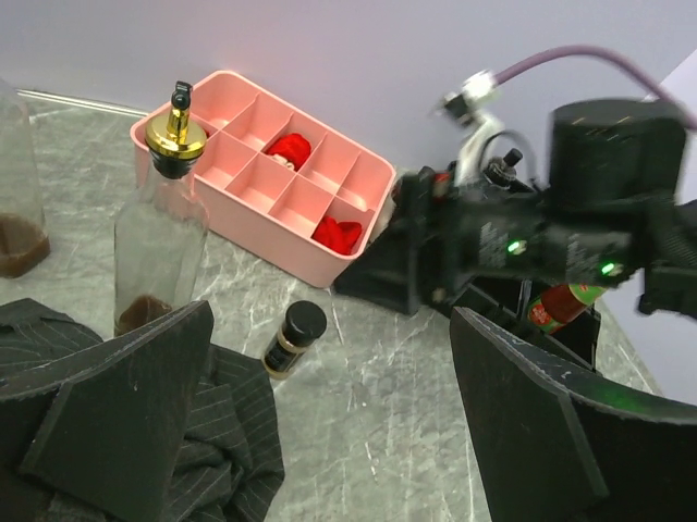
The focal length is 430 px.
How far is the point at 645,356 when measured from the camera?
78.1 centimetres

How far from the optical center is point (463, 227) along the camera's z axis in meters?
0.306

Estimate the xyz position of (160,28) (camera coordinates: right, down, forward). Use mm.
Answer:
(-249, -315, 564)

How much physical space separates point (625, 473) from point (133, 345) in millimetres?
98

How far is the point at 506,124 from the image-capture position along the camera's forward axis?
81.1cm

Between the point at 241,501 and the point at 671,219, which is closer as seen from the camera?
the point at 671,219

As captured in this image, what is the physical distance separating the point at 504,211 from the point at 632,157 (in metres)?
0.083

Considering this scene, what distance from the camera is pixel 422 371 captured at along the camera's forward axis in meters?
0.553

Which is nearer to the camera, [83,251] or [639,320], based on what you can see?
[83,251]

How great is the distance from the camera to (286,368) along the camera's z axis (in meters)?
0.449

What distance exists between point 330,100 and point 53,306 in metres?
0.493

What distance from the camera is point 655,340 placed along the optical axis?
77.0 cm

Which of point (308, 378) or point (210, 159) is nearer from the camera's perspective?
point (308, 378)

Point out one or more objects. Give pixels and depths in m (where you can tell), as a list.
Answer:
- pink compartment tray [354,252]
- black-lidded spice jar [292,335]: 0.398 m

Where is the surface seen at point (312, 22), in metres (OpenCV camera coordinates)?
(-0.049, -0.341, 0.596)

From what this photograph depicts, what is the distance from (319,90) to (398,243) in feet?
1.505

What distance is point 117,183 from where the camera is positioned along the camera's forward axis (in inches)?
21.15

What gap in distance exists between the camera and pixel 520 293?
24.07 inches
